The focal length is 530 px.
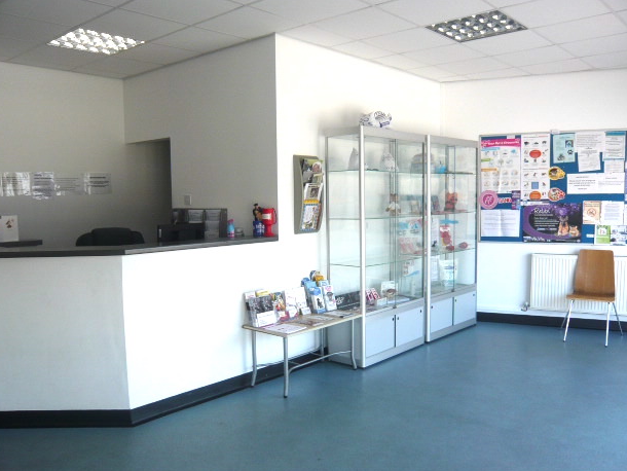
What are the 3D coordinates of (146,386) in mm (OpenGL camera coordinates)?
(-1203, -1085, -3831)

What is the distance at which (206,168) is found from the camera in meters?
5.31

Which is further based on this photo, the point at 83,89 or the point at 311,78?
the point at 83,89

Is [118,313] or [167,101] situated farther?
[167,101]

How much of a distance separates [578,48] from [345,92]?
7.51ft

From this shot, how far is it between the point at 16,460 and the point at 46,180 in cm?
337

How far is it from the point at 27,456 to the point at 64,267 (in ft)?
3.98

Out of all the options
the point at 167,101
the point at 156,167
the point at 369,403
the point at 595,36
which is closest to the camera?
the point at 369,403

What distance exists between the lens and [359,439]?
136 inches

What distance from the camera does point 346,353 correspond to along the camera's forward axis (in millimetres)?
4963

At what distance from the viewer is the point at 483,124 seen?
6.61 m

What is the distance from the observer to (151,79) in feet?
19.3

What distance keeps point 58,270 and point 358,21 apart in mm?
2964

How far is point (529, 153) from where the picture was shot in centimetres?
640

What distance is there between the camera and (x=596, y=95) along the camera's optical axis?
239 inches

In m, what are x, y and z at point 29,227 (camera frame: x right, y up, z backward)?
(-3.02, 0.08, -5.67)

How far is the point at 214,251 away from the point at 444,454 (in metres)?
2.24

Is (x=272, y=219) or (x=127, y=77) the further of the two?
(x=127, y=77)

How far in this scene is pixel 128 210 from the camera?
648cm

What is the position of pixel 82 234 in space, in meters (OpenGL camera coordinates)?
(-2.48, 0.01, -5.73)

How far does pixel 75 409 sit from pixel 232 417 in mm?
1102

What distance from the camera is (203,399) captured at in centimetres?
413

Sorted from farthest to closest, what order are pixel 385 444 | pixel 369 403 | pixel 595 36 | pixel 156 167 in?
1. pixel 156 167
2. pixel 595 36
3. pixel 369 403
4. pixel 385 444
